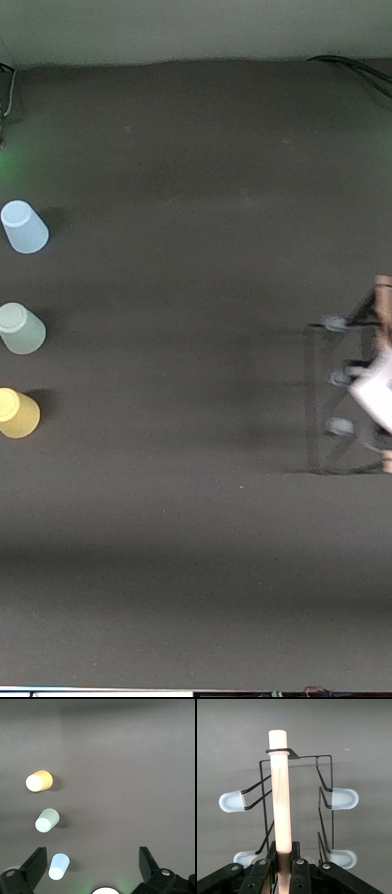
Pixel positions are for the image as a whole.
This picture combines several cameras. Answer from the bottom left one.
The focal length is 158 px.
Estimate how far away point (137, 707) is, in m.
0.549
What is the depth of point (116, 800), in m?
0.629
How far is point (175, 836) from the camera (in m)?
0.670
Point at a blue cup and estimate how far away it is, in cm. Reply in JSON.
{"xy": [59, 866], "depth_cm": 60.9}
